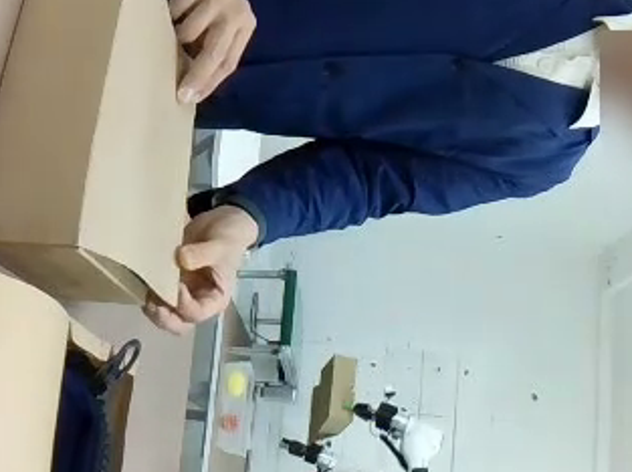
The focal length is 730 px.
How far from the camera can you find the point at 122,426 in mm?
603

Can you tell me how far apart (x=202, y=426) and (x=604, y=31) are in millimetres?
1831

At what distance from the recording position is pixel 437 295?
3.986 meters

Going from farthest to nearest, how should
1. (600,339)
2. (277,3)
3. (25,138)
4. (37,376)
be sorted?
(600,339)
(277,3)
(25,138)
(37,376)

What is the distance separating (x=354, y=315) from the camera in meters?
3.946

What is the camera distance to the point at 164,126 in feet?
2.075

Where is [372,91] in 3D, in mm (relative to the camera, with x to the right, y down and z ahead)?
(64, -162, 808)

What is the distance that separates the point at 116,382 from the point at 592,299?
3.856 metres

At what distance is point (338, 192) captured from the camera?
854 millimetres

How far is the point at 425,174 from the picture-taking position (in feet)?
2.865

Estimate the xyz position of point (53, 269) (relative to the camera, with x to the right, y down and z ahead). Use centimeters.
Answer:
(-19.7, 2.2, 52.7)

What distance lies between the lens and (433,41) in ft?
2.545

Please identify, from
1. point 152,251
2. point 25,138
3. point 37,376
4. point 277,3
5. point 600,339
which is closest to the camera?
point 37,376

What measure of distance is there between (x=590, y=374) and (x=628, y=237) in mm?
814

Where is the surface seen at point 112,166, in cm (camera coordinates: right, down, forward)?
(-14.6, -5.2, 51.5)

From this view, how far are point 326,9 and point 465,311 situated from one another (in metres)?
3.361

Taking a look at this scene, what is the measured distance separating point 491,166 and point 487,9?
20.0cm

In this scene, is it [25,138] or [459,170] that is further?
[459,170]

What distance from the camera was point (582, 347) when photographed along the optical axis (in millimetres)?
3911

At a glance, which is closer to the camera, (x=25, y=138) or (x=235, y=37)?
(x=25, y=138)

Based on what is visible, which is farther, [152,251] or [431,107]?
[431,107]

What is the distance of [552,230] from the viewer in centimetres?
404.3

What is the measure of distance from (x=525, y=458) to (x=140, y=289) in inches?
139.65
